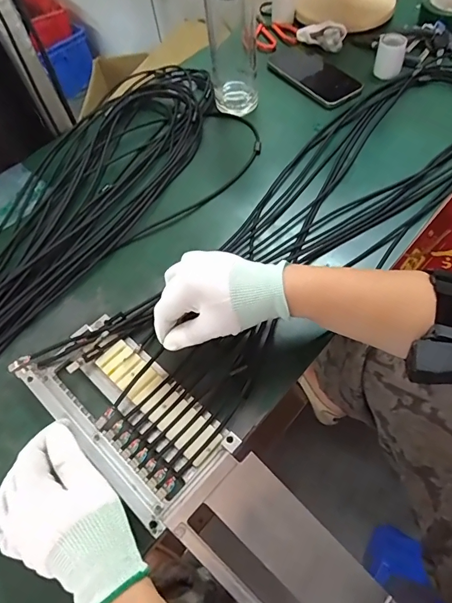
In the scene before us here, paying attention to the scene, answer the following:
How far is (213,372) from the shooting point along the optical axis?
0.403 m

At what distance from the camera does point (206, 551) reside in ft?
1.097

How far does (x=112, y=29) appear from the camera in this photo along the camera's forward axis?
1.910 metres

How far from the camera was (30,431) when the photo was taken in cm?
40.2

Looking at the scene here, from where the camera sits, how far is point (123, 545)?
0.297m

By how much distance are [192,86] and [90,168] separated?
0.721ft

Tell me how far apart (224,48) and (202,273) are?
0.404m

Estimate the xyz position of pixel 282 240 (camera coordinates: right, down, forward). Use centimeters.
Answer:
(6.9, -7.3, 49.1)

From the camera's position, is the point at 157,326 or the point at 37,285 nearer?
the point at 157,326

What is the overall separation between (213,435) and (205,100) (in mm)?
501

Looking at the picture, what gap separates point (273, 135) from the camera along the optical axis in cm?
58.4

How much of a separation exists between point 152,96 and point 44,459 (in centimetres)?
53.6

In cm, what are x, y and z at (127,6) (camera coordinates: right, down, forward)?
(-41.0, -124.4, 175.5)

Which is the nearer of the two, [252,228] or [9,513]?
[9,513]

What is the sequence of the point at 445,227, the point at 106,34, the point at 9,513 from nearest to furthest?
the point at 9,513
the point at 445,227
the point at 106,34

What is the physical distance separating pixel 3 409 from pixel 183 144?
15.57 inches

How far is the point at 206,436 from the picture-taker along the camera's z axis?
1.224 feet

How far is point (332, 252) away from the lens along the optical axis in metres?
0.470

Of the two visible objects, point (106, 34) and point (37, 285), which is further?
point (106, 34)

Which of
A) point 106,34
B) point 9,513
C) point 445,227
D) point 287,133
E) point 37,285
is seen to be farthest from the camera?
point 106,34

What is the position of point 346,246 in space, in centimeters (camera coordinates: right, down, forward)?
(14.2, -6.4, 46.8)

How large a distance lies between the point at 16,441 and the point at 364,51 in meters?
0.752

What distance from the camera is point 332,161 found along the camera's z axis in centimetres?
55.8
